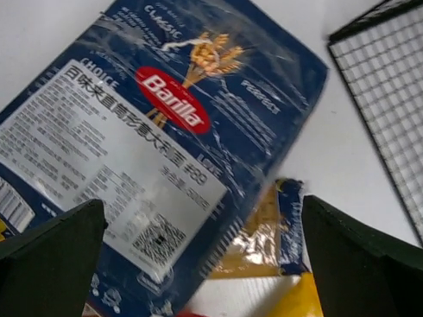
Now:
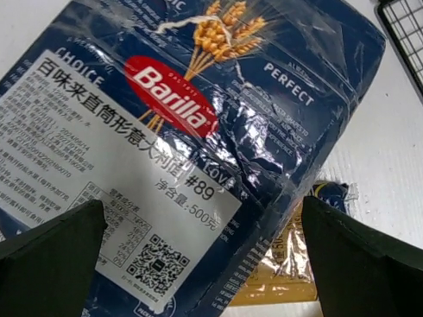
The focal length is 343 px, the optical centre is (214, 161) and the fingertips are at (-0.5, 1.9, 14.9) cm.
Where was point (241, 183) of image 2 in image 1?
[226, 172]
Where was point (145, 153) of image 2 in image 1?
[151, 143]
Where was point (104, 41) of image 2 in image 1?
[120, 54]
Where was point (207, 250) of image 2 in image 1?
[201, 227]
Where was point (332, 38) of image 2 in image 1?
[291, 65]
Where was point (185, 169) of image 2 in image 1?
[183, 158]
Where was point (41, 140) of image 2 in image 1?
[66, 129]
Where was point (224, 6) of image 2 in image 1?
[211, 36]
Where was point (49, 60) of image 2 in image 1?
[75, 67]
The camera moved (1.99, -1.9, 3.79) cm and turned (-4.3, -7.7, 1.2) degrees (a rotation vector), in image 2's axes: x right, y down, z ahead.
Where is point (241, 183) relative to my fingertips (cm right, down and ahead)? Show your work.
Match in image 1: (226, 172)
Lens distortion: small
Without the rotation = (226, 172) rotated by (4.3, 7.7, -1.2) degrees = (273, 145)
Disparity in y = 145 - 183 = -38 px
Pixels from centre = 145 - 161 = -16 px
Depth = (focal length * move down - pixels from centre * move ahead) / disparity = (343 * (-1.9) - (-16) * 3.79) / (-38) = (-651.7 - (-60.64)) / (-38) = -591.06 / (-38) = 15.6 cm
Right of the camera = (x - centre x) * depth / focal length = (241 - 214) * 15.6 / 343 = 1.2 cm
Down from the camera = (y - centre y) * depth / focal length = (183 - 161) * 15.6 / 343 = 1.0 cm
Offset = (right, down, depth) - fingertips = (1.2, 1.0, 15.6) - (-0.5, 1.9, 14.9) = (1.7, -0.9, 0.7) cm
Between the fingers? maybe
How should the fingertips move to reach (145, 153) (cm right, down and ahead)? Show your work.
Match in image 1: (151, 143)
Lens distortion: small
Without the rotation = (151, 143) rotated by (4.3, 7.7, -1.2) degrees = (197, 118)
Disparity in x = 197 - 145 = 52 px
Pixels from centre = 197 - 214 = -17 px
Depth = (focal length * move right - pixels from centre * move ahead) / disparity = (343 * 1.99 - (-17) * 3.79) / 52 = (682.57 - (-64.43)) / 52 = 747 / 52 = 14.4 cm
Right of the camera = (x - centre x) * depth / focal length = (145 - 214) * 14.4 / 343 = -2.9 cm
Down from the camera = (y - centre y) * depth / focal length = (153 - 161) * 14.4 / 343 = -0.3 cm
Offset = (right, down, depth) - fingertips = (-2.9, -0.3, 14.4) - (-0.5, 1.9, 14.9) = (-2.4, -2.2, -0.5) cm
Between the fingers? no
